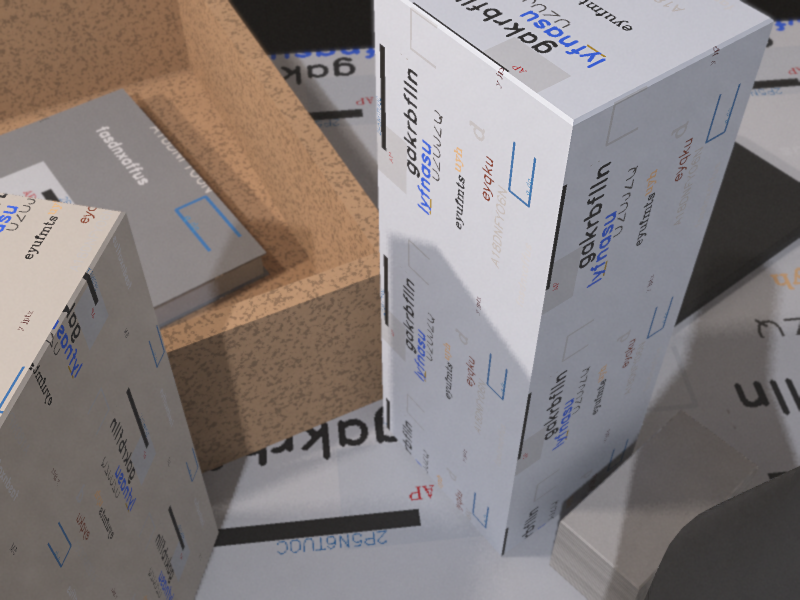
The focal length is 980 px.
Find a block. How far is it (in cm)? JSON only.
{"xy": [646, 509], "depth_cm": 32.9}
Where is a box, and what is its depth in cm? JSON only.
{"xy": [543, 229], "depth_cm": 23.3}
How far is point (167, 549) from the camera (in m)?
0.307
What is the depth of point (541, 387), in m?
0.281
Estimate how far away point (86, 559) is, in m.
0.248
